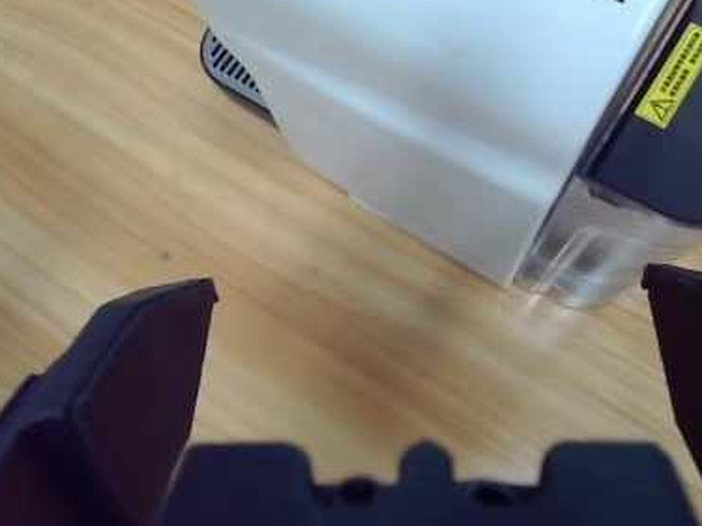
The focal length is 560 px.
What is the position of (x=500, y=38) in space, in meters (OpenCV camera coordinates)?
(0.048, -0.072, 0.181)

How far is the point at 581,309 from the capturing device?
34.3 centimetres

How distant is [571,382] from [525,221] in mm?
140

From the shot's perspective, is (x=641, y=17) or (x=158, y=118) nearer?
(x=641, y=17)

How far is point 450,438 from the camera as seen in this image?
33.3 cm

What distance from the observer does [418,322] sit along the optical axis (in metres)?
0.358

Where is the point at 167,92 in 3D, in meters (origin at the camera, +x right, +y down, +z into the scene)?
(-0.130, -0.121, 0.432)

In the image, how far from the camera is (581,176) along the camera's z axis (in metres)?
0.199

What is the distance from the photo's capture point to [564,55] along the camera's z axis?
172 millimetres

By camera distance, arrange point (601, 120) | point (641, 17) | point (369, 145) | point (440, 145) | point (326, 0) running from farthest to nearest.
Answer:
point (369, 145) → point (440, 145) → point (326, 0) → point (601, 120) → point (641, 17)

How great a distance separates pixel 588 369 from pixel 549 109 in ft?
0.683

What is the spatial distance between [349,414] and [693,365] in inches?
10.65

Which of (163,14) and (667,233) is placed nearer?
(667,233)

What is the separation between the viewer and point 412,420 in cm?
34.1

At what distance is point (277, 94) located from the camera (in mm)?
315

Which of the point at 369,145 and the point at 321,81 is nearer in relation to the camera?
the point at 321,81

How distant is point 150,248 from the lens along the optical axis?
399mm

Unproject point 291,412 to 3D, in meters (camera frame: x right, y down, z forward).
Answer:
(-0.038, 0.095, 0.353)

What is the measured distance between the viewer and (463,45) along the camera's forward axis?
190mm

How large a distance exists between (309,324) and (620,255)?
0.201 meters

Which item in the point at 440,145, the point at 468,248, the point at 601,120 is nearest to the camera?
the point at 601,120

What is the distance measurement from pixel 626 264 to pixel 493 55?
12.5cm

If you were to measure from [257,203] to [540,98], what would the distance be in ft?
0.814
